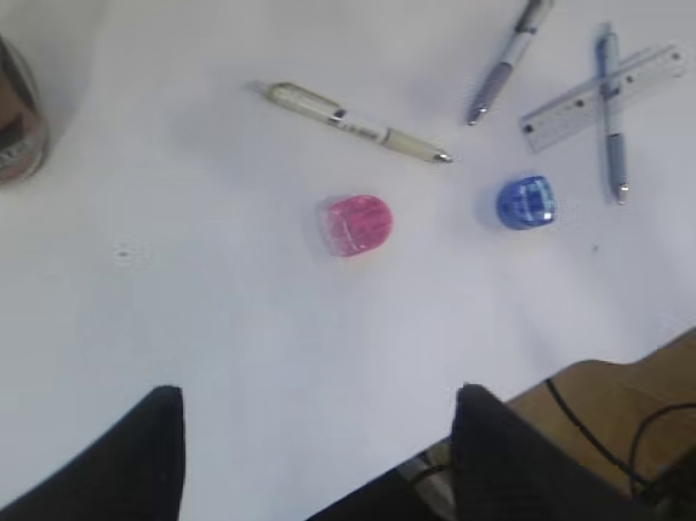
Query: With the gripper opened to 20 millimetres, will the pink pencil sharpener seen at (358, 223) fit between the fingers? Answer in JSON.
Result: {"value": false}
